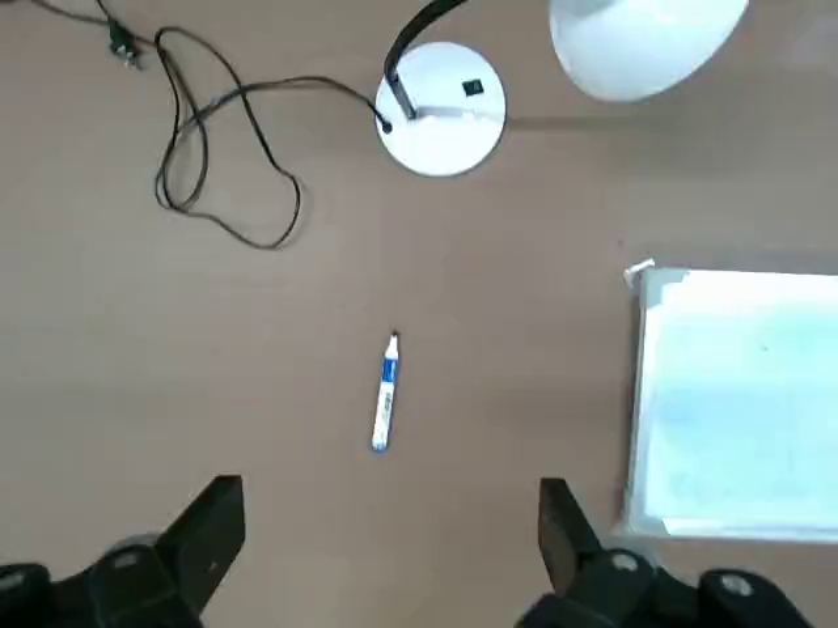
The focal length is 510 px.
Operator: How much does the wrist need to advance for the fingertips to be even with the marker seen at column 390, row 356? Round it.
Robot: About 0.40 m
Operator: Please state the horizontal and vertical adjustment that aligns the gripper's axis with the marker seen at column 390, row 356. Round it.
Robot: Left 0.03 m and down 0.04 m
